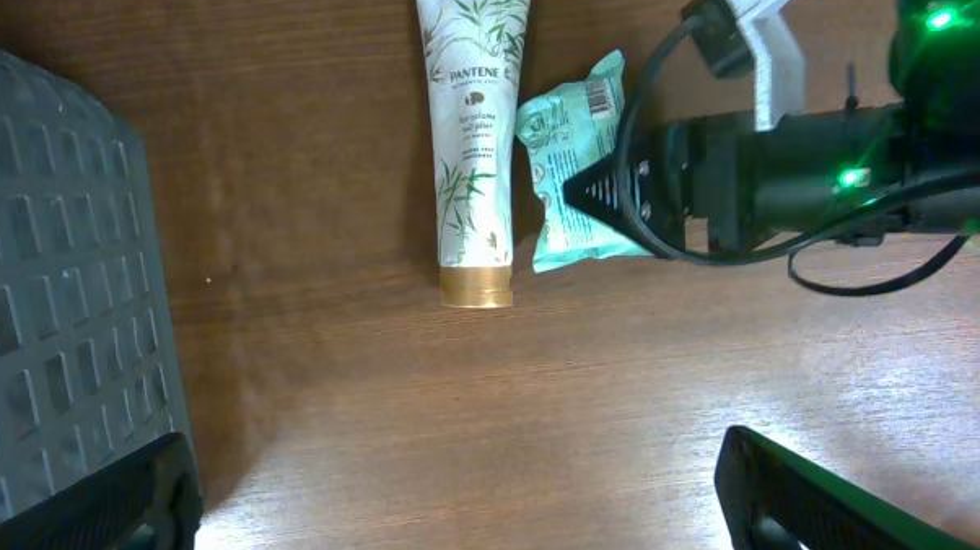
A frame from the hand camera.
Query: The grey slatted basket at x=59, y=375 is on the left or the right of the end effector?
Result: Left.
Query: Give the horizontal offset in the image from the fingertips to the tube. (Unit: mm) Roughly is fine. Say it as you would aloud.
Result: Right six millimetres.
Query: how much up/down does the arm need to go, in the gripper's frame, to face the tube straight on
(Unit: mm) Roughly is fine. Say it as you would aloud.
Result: Up seventy-six millimetres.
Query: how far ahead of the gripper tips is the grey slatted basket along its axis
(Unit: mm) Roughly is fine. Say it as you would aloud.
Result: One hundred twenty-six millimetres.
